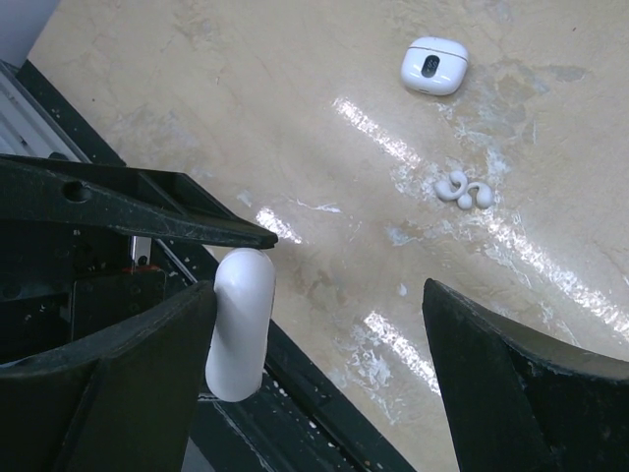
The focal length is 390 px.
How far are the fingers' ends from the white charging case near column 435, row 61? In metres, please. Round it.
roughly 0.26 m
